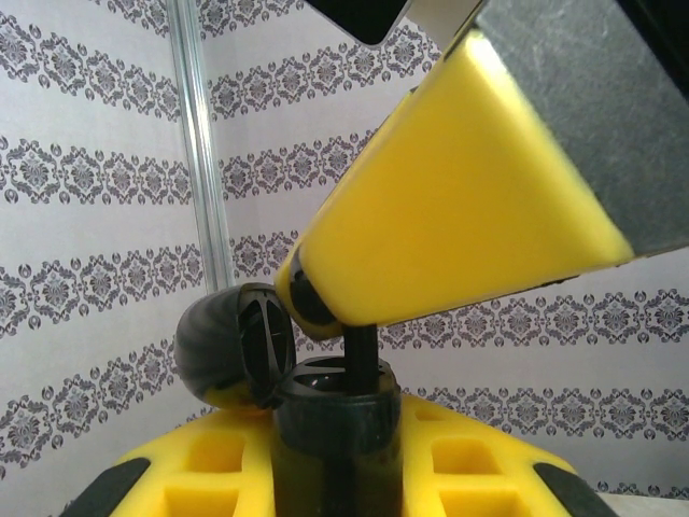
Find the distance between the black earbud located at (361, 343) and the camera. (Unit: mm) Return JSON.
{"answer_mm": 68}
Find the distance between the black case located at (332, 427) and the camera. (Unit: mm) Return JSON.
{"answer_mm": 57}
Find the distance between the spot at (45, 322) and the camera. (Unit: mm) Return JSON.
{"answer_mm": 460}
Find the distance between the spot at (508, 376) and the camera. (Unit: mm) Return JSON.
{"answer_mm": 611}
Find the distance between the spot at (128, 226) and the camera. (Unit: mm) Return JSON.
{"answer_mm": 580}
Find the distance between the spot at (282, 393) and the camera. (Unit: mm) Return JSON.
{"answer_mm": 62}
